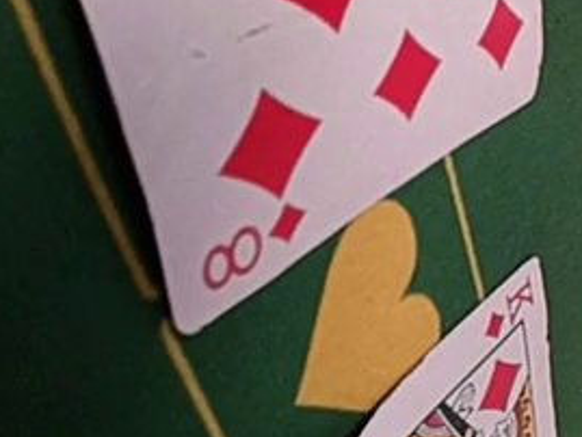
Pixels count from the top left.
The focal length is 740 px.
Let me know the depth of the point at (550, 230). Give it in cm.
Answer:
Approximately 13.6 cm.
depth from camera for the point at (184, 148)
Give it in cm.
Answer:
Approximately 7.2 cm.
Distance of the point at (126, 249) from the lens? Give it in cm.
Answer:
Approximately 7.2 cm.
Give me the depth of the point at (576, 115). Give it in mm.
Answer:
Approximately 143 mm.
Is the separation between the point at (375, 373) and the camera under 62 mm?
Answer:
No.
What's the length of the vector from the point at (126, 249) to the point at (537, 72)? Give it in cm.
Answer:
Approximately 8.6 cm.
